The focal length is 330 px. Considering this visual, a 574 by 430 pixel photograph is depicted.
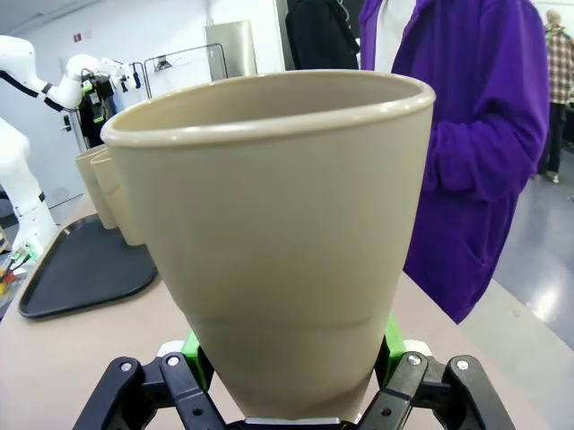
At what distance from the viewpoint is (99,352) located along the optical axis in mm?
301

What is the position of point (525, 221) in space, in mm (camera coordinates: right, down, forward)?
(1785, -12, 2044)

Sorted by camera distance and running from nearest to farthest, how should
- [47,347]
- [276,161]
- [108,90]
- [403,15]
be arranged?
1. [276,161]
2. [47,347]
3. [403,15]
4. [108,90]

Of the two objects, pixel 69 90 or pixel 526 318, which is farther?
pixel 526 318

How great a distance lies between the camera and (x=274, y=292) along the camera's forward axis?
0.071m

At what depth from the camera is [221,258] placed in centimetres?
6.6

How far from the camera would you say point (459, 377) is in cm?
8.3

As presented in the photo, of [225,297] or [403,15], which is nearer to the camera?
[225,297]

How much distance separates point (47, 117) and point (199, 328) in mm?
4553

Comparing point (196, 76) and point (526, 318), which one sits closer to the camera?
point (526, 318)

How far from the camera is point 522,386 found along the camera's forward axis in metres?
0.997

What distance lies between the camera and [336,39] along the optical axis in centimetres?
193.3

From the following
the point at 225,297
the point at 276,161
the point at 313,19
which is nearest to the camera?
the point at 276,161

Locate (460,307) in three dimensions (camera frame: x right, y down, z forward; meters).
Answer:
(0.327, 0.164, 0.559)

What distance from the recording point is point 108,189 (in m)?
0.446

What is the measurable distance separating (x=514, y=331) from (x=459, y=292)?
1129mm

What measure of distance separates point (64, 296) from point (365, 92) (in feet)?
1.618

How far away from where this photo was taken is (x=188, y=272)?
7.2 cm

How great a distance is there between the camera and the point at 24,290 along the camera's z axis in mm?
398

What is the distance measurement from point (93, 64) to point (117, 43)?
3.374 metres

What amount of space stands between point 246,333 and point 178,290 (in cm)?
2.1

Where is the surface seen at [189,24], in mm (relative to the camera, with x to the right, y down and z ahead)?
(-1270, -2477, 3393)

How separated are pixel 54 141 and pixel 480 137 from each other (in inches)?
177.23
